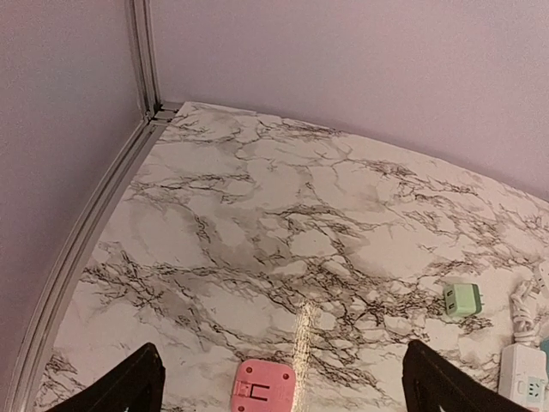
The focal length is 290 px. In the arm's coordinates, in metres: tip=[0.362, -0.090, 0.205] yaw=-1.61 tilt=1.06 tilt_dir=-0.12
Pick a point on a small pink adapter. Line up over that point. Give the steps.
Small pink adapter: pixel (263, 388)
Spot straight below the gripper: (256, 382)
Offset right in the image: about 0.007 m
Offset up in the image: about -0.007 m
Image right, in the arm's axes = (cos(yaw), sin(yaw)) = (cos(-1.61), sin(-1.61)) = (-0.039, -0.999)
Image up, in the arm's axes = (-sin(yaw), cos(yaw)) = (0.999, -0.039)
Move = offset right * image right + offset up * image up = 0.007 * (-0.039, -0.999) + (-0.007) * (0.999, -0.039) = (-0.007, -0.007) m
Target = tip + move = (0.362, -0.090) + (-0.007, -0.007) = (0.355, -0.097) m
Length of the move = sqrt((-0.007)^2 + (-0.007)^2) = 0.010 m
Already lined up (within 0.02 m)? 0.010 < 0.02, so yes
